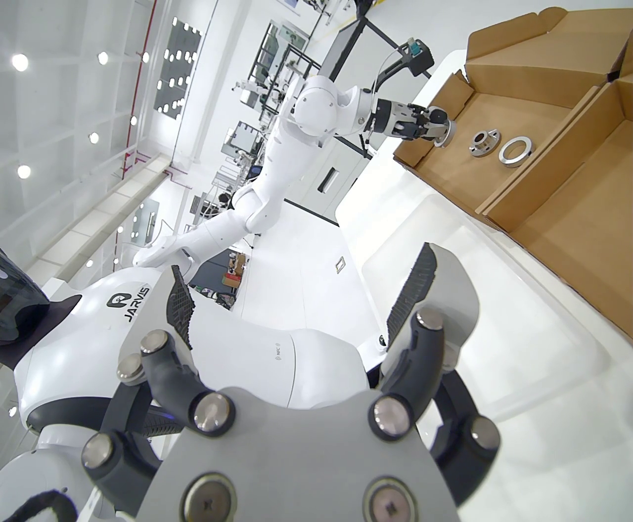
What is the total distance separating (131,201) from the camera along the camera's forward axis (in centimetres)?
530.0

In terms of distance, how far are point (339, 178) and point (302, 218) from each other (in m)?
2.86

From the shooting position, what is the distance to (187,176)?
634.0cm

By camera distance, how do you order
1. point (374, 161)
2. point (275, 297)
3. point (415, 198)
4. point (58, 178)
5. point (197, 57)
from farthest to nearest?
point (197, 57), point (58, 178), point (275, 297), point (374, 161), point (415, 198)

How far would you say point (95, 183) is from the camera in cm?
500.8

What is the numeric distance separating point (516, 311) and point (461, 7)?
9.120 ft

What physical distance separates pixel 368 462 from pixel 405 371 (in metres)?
0.02

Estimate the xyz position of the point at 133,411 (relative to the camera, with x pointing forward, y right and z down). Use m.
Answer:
(0.068, -0.049, 0.046)

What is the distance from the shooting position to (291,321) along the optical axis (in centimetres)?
297.8

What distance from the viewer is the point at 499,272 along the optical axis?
339 mm

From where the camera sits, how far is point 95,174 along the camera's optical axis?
4.94 m

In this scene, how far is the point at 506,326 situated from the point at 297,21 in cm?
627.9

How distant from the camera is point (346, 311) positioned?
2.02 metres

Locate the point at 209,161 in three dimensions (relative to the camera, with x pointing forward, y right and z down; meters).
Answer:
(6.167, -2.430, -2.388)

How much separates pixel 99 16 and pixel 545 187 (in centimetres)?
615.1

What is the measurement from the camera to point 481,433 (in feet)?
0.19

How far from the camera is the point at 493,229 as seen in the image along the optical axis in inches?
13.92

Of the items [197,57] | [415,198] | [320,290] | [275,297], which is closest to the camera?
[415,198]

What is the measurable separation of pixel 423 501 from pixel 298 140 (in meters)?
0.49

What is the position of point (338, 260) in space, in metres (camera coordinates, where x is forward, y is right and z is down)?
(2.441, 0.359, 0.081)

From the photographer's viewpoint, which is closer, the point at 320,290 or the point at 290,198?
the point at 290,198

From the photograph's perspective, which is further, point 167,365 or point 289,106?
point 289,106
